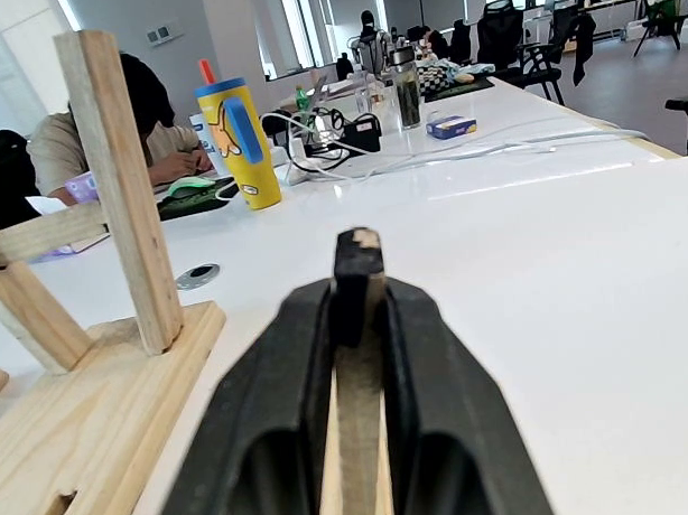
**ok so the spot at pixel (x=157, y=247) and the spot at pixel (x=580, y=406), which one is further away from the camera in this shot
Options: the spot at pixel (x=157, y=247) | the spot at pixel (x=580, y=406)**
the spot at pixel (x=157, y=247)

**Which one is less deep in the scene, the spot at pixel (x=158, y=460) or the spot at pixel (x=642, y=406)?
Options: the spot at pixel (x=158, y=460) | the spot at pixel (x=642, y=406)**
the spot at pixel (x=642, y=406)

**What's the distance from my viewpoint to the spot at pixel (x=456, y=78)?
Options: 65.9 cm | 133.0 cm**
133.0 cm

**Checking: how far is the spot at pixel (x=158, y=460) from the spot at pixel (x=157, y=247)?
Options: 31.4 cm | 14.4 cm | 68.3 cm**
14.4 cm

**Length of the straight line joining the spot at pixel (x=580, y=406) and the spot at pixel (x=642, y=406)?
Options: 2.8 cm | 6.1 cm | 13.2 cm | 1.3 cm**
2.8 cm

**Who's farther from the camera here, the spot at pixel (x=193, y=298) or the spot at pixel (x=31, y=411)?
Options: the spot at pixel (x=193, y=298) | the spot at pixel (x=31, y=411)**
the spot at pixel (x=193, y=298)

